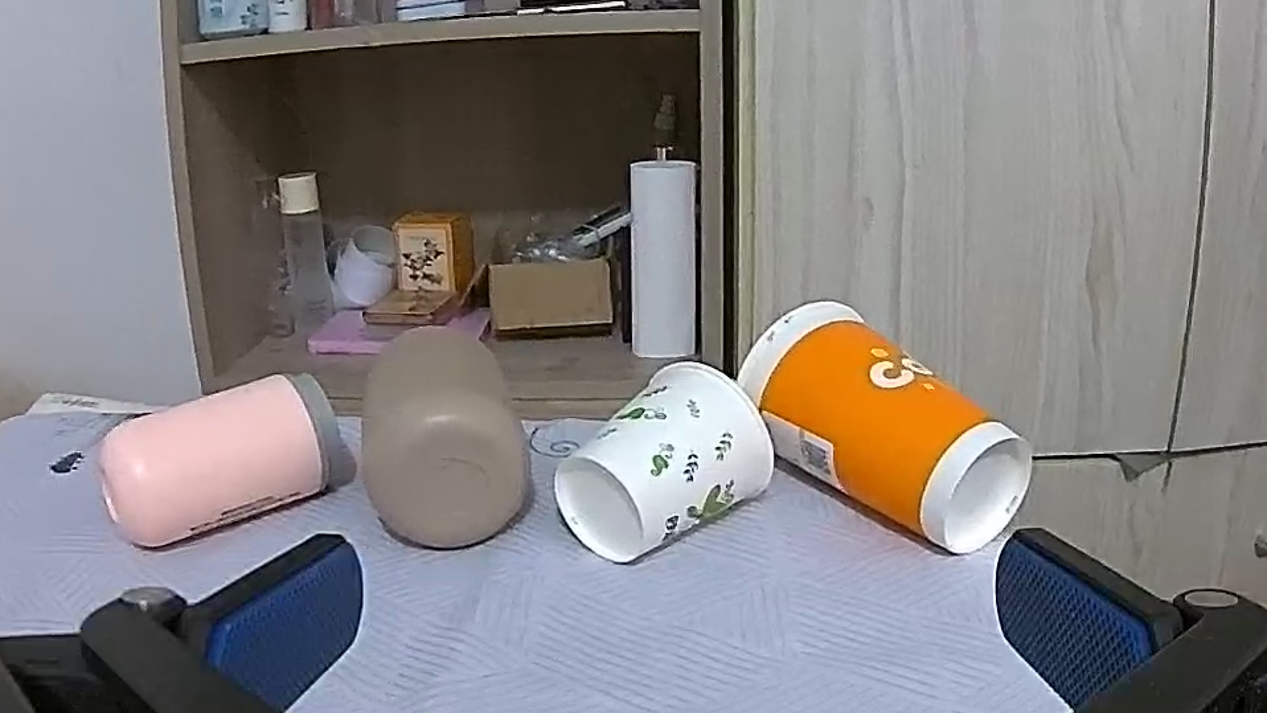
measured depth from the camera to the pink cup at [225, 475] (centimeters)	42.1
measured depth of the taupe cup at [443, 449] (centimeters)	40.8
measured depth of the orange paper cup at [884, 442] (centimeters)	43.3
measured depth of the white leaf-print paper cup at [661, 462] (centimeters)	41.2
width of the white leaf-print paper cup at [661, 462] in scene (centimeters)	6.2
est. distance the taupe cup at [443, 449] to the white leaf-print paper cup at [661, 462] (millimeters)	92
